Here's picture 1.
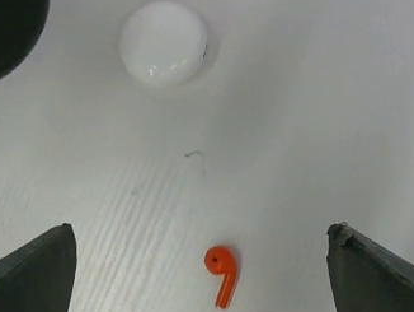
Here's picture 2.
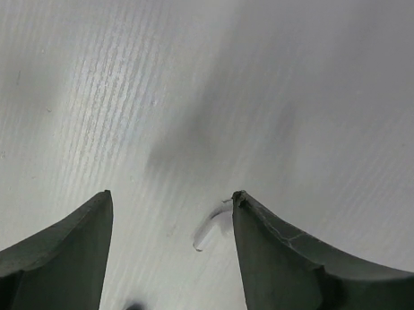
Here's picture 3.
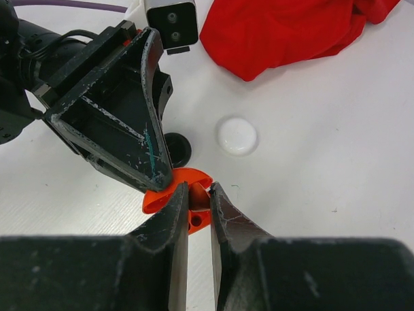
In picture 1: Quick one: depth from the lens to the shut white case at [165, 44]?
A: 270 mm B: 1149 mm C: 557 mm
A

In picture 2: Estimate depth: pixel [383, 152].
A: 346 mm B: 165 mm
B

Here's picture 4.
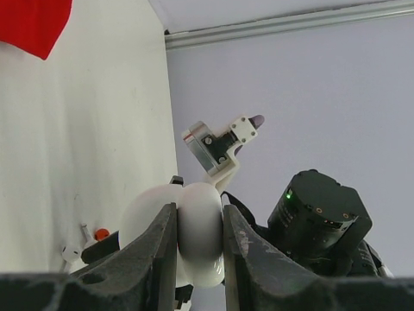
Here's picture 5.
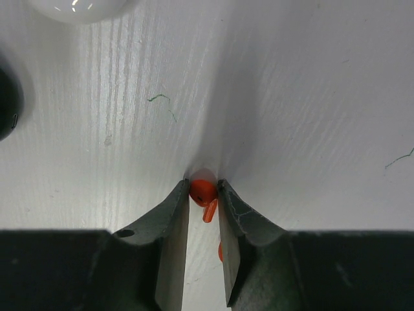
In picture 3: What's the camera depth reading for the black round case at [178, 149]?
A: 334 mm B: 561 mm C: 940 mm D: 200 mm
A

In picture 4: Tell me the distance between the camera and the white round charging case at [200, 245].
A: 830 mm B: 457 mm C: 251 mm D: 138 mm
D

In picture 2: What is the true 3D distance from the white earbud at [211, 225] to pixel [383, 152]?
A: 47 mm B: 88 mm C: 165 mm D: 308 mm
B

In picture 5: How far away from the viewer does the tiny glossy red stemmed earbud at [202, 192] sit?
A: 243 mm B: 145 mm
B

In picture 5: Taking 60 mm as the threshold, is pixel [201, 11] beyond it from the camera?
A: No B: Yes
B

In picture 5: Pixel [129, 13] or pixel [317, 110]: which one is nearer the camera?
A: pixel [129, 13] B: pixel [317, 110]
A

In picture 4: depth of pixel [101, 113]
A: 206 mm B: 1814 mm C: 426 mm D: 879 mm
C

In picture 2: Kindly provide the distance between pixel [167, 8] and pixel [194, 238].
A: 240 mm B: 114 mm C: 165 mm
B

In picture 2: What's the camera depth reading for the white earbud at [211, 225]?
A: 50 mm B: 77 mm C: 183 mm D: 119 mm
C

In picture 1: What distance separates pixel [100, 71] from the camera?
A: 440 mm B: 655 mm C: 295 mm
C

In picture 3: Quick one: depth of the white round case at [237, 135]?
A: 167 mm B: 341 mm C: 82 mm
B

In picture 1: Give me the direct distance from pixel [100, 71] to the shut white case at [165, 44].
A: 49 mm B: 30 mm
A

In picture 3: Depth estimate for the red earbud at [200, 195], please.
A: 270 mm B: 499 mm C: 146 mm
C

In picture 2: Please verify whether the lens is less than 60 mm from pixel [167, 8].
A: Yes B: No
B

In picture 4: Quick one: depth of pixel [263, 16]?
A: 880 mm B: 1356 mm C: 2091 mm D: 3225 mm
A

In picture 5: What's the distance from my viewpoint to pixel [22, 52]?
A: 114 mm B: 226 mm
A

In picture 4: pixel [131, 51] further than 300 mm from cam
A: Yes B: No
A

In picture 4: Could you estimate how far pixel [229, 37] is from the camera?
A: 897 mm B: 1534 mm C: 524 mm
A

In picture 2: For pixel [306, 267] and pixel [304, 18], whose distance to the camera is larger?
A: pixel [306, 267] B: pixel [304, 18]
B

